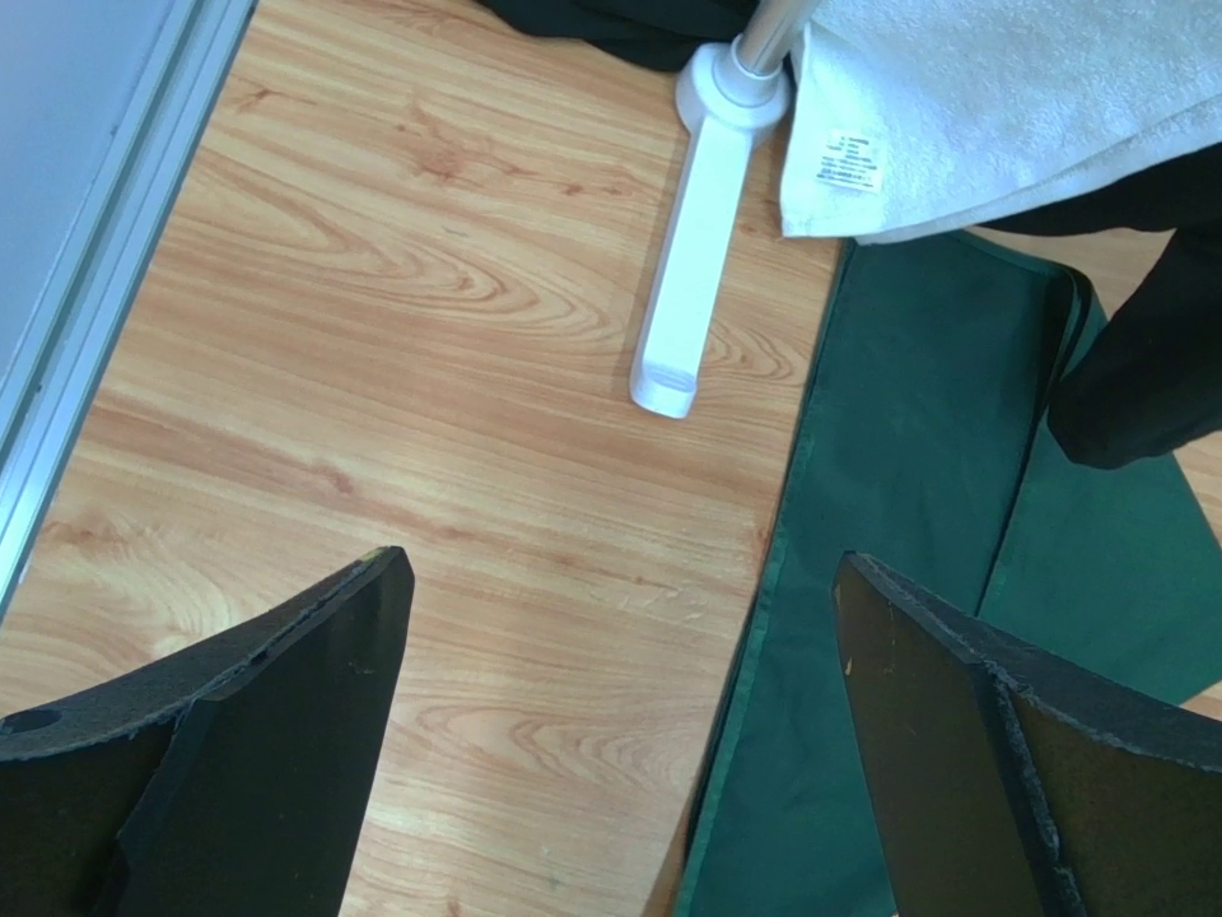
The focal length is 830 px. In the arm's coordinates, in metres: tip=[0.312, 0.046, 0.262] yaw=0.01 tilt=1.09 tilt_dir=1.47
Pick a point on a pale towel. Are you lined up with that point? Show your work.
Pale towel: pixel (984, 106)
Where the gripper would land if lowered vertically: (513, 613)
Offset right in the image ≈ 0.185 m
Offset up in the image ≈ 0.217 m
Image right, in the arm's axes = (cos(yaw), sin(yaw)) = (cos(0.01), sin(0.01)) = (1.000, 0.010)
Image up, in the arm's axes = (-sin(yaw), cos(yaw)) = (-0.010, 1.000)
Move = offset right * image right + offset up * image up = 0.185 * (1.000, 0.010) + 0.217 * (-0.010, 1.000) = (0.183, 0.219) m
Goal = tip + move = (0.312, 0.046) + (0.183, 0.219) = (0.495, 0.265) m
Length of the move = sqrt(0.183^2 + 0.219^2) = 0.285 m
Lined up (within 0.02 m)? 0.285 >= 0.02, so no
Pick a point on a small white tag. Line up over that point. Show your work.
Small white tag: pixel (848, 167)
Where the gripper would land if lowered vertically: (513, 613)
Offset right in the image ≈ 0.151 m
Offset up in the image ≈ 0.218 m
Image right, in the arm's axes = (cos(yaw), sin(yaw)) = (cos(0.01), sin(0.01)) = (1.000, 0.010)
Image up, in the arm's axes = (-sin(yaw), cos(yaw)) = (-0.010, 1.000)
Move = offset right * image right + offset up * image up = 0.151 * (1.000, 0.010) + 0.218 * (-0.010, 1.000) = (0.149, 0.220) m
Goal = tip + move = (0.312, 0.046) + (0.149, 0.220) = (0.461, 0.266) m
Length of the move = sqrt(0.149^2 + 0.220^2) = 0.266 m
Lined up to begin with (within 0.02 m)? 0.266 >= 0.02, so no
